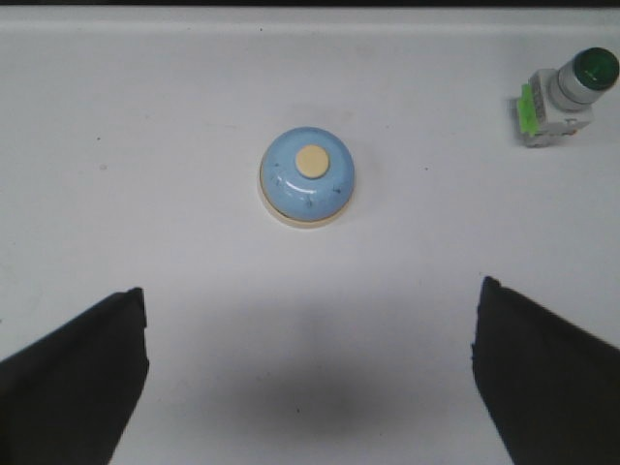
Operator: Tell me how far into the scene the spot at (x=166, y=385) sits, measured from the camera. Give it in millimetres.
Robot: About 278mm.
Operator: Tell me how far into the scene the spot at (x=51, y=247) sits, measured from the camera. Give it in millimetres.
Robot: Its depth is about 289mm.
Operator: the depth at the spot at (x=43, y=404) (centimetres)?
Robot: 6.9cm.
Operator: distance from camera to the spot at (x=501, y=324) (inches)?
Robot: 3.7in.
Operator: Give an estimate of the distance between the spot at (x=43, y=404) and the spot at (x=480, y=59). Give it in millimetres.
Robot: Straight line: 359mm.
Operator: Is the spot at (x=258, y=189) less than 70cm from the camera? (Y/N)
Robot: Y
